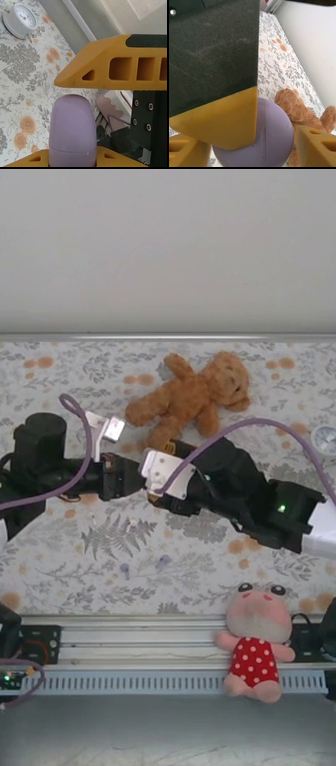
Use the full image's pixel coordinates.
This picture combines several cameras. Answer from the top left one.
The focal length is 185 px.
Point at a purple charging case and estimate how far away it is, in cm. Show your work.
Position in the image: (72, 137)
Edges: (49, 146), (96, 146)
Size in pixels = 96 - 49 = 47 px
True size ≈ 1.9 cm
Distance = focal length × true size / size in pixels = 185 × 1.9 / 47 = 7.5 cm
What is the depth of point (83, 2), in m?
0.730
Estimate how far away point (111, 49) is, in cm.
8.2
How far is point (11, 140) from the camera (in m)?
0.349
